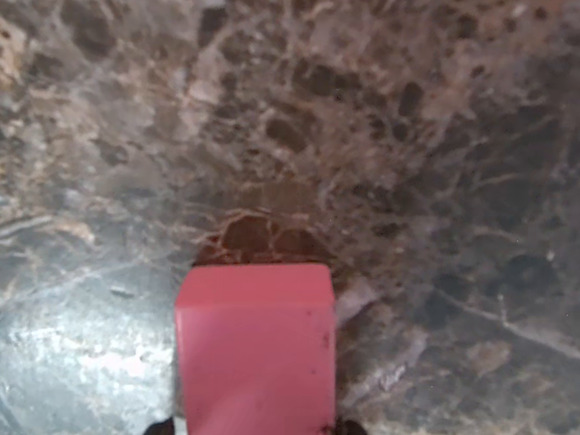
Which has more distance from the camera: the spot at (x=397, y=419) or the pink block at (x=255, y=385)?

The spot at (x=397, y=419).

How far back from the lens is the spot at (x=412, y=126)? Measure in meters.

0.083 meters.

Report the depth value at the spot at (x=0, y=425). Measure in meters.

0.104 meters.

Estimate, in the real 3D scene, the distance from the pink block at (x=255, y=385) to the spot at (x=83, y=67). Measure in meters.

0.063 meters.

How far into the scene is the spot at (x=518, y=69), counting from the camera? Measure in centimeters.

8.1 centimeters.

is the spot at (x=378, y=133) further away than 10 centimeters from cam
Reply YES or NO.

NO.

